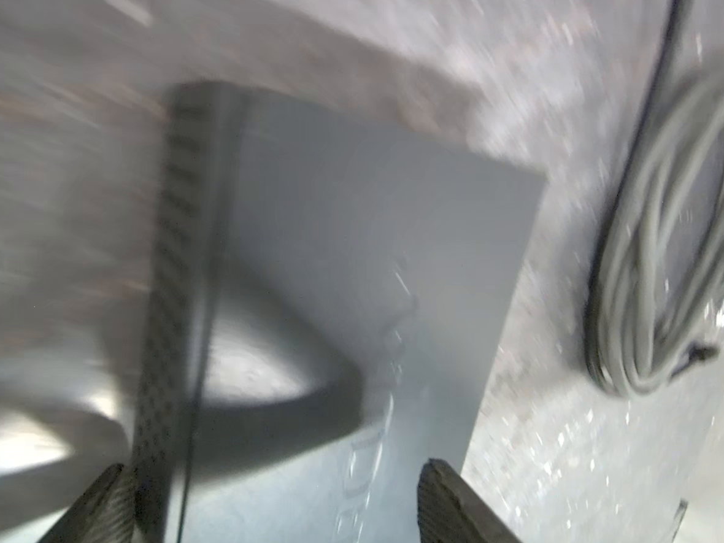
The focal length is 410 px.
Could you estimate how far the surface at (352, 21) is from the camera in millimeters?
98 millimetres
Say which is more distant from the camera: the surface at (12, 238) or the surface at (717, 41).
the surface at (717, 41)
Which is the more distant of the surface at (598, 180) and the surface at (702, 237)?
the surface at (702, 237)
Depth of the surface at (275, 88) from the viewer in millimeters?
90 millimetres
Report the point-to-point distance between the surface at (702, 237) and the surface at (717, 41). [millimeters]
144 millimetres
How far from the camera would you say the surface at (498, 479) is in millimeters?
242 millimetres
Any idea how far the surface at (12, 238) is from the surface at (498, 479) in millimeters?
247 millimetres
